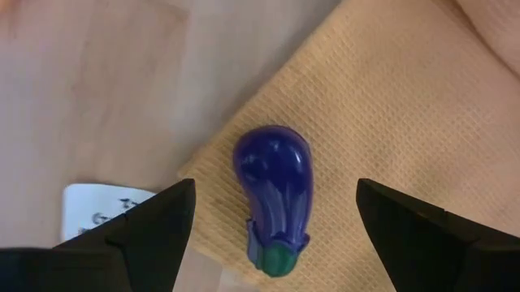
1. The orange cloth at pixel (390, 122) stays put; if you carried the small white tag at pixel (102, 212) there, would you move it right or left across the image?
Right.
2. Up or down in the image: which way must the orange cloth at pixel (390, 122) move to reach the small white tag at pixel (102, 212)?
Down.
